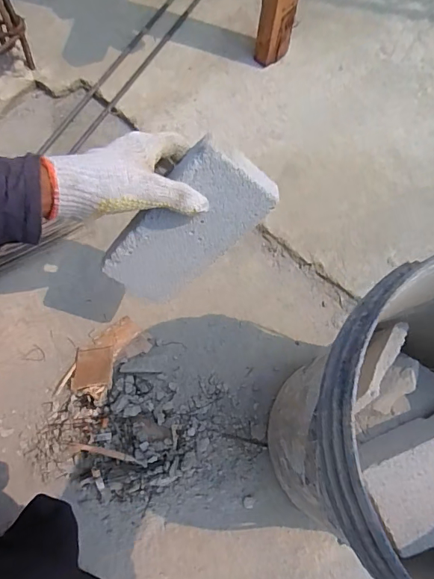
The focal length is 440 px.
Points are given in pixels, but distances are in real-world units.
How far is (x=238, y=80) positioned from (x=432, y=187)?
39.7cm

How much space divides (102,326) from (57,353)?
0.083m

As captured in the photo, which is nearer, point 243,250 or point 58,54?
point 243,250

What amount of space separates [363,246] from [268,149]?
235 mm

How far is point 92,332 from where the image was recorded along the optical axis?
68.4cm

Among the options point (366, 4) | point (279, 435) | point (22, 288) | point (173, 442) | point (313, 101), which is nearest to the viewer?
point (279, 435)

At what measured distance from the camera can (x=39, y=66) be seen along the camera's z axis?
827mm

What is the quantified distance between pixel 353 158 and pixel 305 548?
63.9 centimetres

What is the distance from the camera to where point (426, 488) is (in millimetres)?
442

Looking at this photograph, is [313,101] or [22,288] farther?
[313,101]

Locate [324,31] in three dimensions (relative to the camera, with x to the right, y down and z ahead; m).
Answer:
(0.195, -0.474, 0.891)

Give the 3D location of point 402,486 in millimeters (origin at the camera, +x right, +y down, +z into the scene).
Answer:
(188, 207, 444)

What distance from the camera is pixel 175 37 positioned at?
87.8 centimetres

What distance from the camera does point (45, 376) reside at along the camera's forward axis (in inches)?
25.67

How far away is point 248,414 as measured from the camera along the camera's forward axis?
65.7cm

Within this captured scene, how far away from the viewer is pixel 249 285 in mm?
732

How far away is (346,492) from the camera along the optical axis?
295 millimetres

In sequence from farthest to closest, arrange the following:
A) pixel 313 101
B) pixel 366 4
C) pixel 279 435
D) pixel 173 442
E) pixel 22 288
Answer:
pixel 366 4
pixel 313 101
pixel 22 288
pixel 173 442
pixel 279 435

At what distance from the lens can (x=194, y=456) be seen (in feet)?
1.988

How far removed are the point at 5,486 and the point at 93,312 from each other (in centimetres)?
29.0

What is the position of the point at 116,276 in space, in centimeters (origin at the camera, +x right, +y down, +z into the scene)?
(-12.2, -1.2, 51.1)

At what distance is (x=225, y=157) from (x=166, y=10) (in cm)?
63.4

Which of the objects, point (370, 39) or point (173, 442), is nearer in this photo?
point (173, 442)
